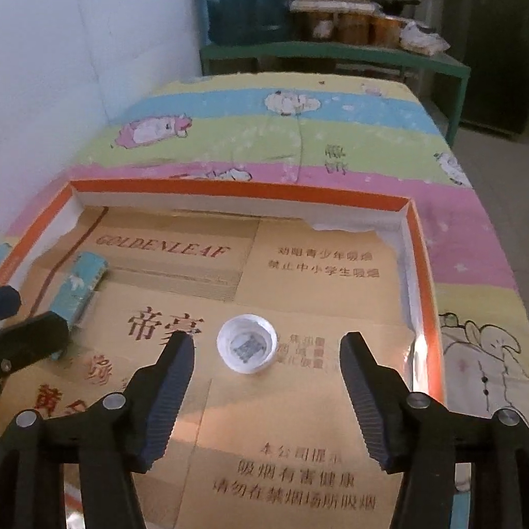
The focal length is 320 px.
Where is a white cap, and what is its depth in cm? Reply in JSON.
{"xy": [247, 341], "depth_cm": 16.4}
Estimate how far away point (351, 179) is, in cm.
28.4
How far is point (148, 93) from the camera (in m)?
0.560
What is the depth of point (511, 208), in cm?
106.3
